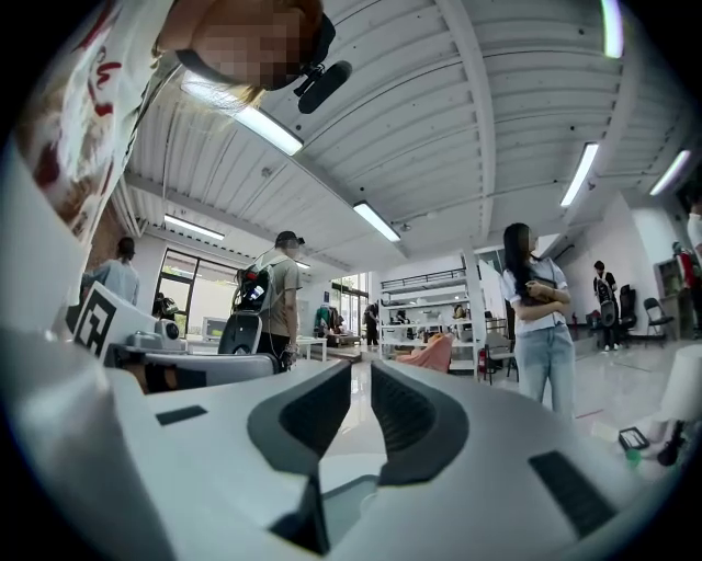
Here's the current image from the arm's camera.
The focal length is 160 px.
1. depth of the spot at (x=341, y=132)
approx. 1.40 metres
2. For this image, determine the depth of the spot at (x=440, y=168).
approx. 1.79 metres
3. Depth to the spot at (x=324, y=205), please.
approx. 2.56 metres
